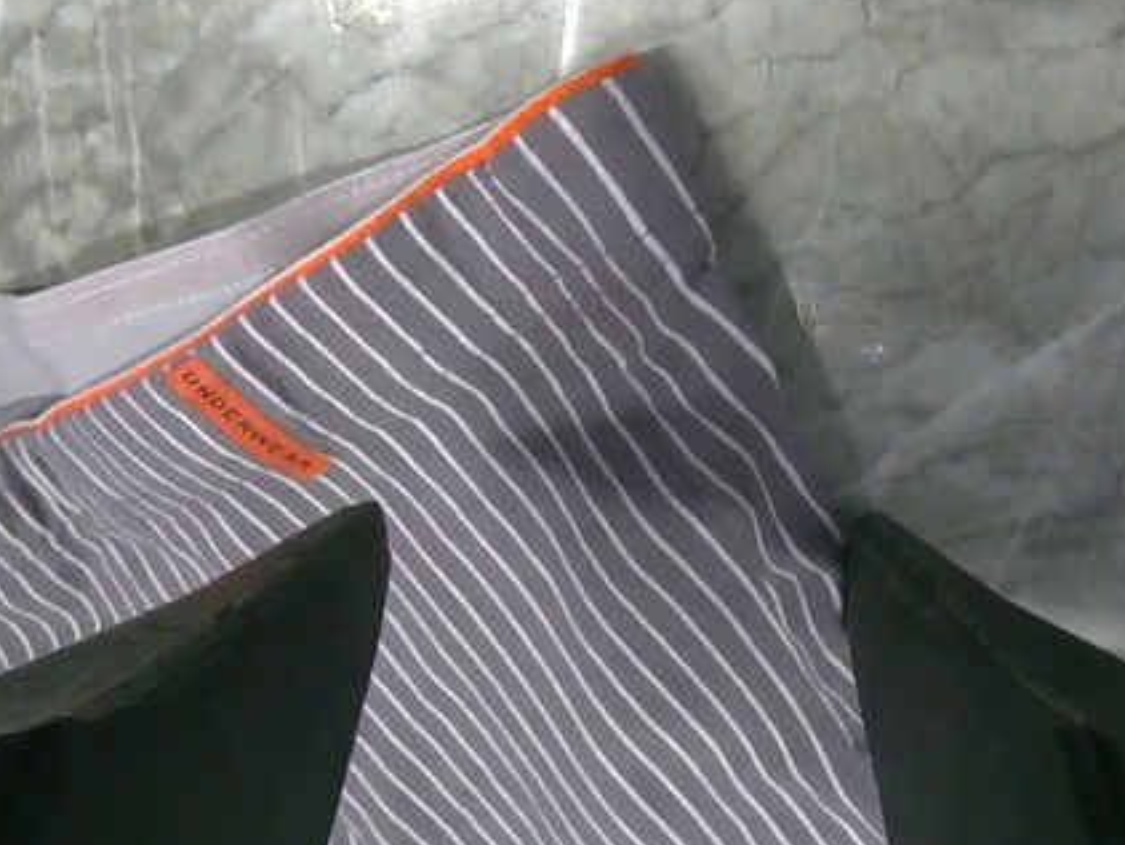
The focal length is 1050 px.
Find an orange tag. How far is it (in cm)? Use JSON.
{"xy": [190, 377], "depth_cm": 16.6}
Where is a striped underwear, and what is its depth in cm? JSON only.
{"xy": [611, 843], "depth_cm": 19.8}
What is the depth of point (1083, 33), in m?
0.116
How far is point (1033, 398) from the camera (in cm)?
13.5
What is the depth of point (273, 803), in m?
0.104
